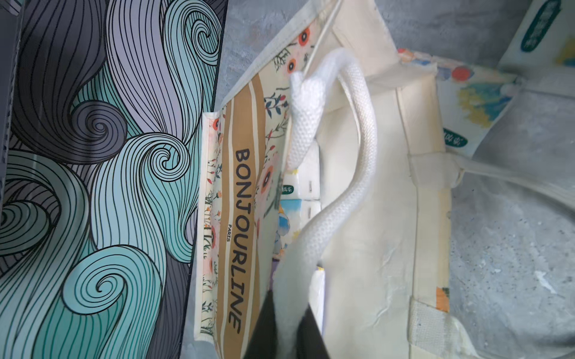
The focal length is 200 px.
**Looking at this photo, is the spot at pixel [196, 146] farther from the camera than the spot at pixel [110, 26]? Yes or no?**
Yes.

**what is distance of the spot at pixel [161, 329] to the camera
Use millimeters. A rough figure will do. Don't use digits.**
Five hundred fifty-two millimetres.

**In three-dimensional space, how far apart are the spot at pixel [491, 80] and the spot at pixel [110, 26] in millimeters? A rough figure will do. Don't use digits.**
Six hundred twenty millimetres.

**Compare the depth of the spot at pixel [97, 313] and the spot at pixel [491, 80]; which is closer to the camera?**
The spot at pixel [491, 80].

